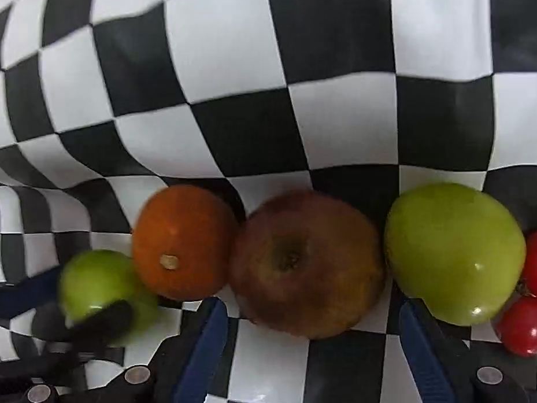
The real-world width of the red-brown apple at x=306, y=265 is close to 63mm.
The direct distance between the red-brown apple at x=306, y=265 and the bigger green apple at x=453, y=251 works out to 54mm.
